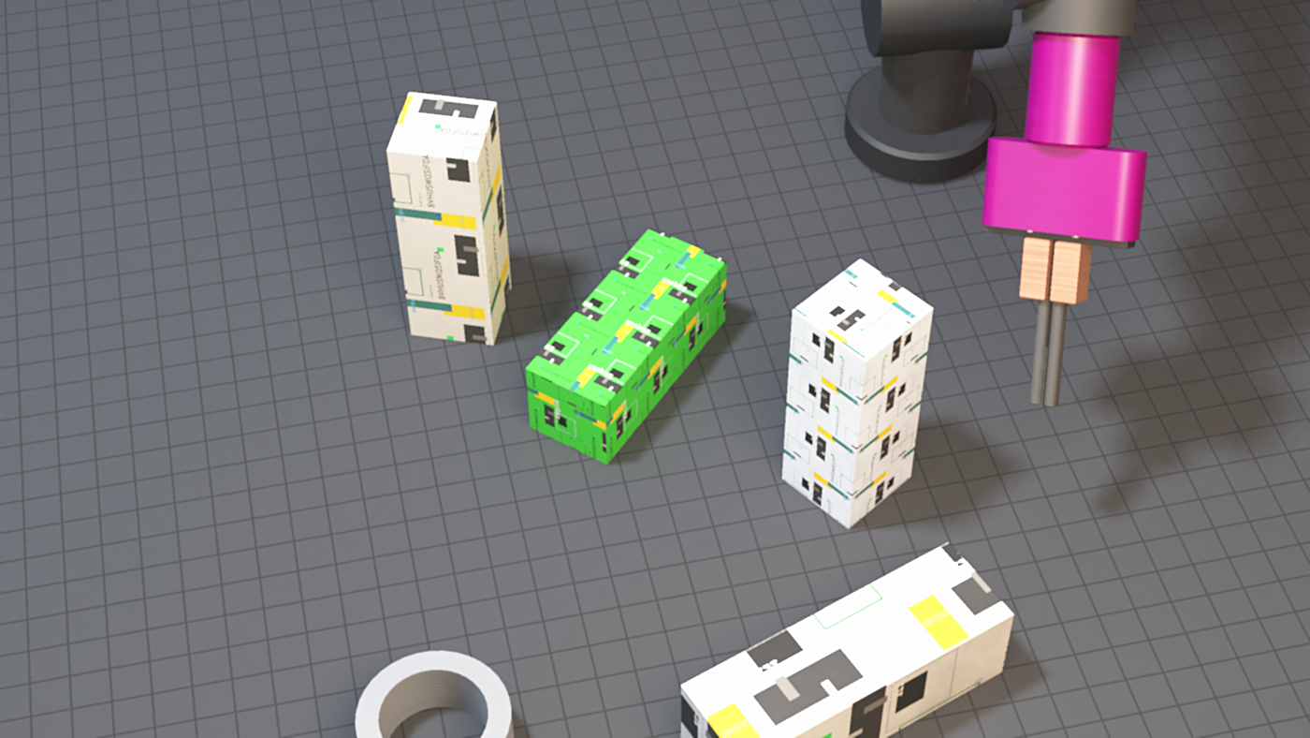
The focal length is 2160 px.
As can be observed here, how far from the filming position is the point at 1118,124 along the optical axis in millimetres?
1954

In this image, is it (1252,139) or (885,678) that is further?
(1252,139)

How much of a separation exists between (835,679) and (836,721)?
29 mm

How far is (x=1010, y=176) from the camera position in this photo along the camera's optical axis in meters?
1.536

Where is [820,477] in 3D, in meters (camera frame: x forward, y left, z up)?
(1.640, -0.125, -0.082)

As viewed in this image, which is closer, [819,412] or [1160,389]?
[819,412]

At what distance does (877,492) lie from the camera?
1.653 metres

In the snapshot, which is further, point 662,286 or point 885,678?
point 662,286

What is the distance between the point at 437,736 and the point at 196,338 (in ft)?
1.456

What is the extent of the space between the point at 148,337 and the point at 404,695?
44.2cm

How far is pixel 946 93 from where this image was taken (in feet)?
6.109

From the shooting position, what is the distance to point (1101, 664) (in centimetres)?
156.9

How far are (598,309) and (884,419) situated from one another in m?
0.259

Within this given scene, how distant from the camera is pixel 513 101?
77.90 inches

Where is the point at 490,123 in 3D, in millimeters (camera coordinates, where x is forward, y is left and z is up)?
(1657, 126, 188)

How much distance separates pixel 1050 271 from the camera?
60.71 inches

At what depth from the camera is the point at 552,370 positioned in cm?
166.5
